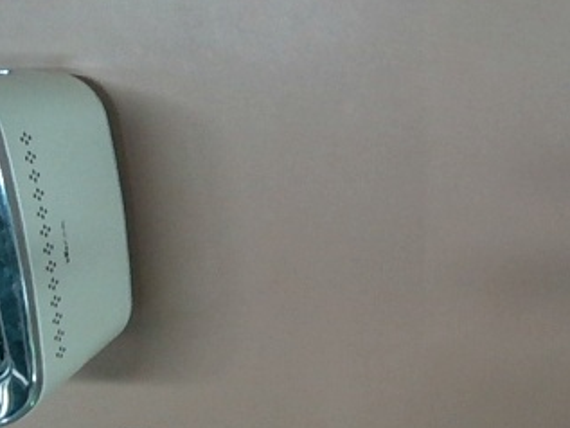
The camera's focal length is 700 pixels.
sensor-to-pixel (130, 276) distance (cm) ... 67.9
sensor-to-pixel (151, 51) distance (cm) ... 63.4
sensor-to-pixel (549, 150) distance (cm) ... 57.8
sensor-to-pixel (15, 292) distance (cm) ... 50.8
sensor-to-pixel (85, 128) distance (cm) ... 59.6
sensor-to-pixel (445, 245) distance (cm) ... 61.4
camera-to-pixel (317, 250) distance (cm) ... 64.0
